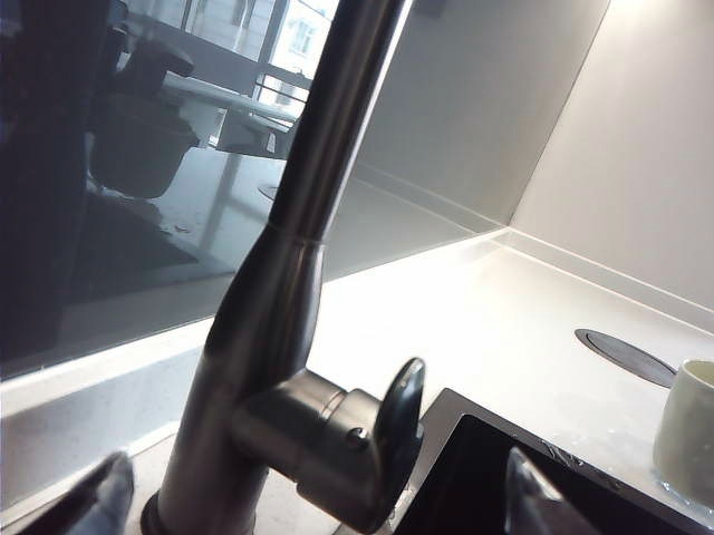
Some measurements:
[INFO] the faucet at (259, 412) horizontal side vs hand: left
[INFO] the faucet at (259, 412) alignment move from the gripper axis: 3.1 cm to the left / 5.9 cm down
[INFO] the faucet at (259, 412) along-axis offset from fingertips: 7.4 cm
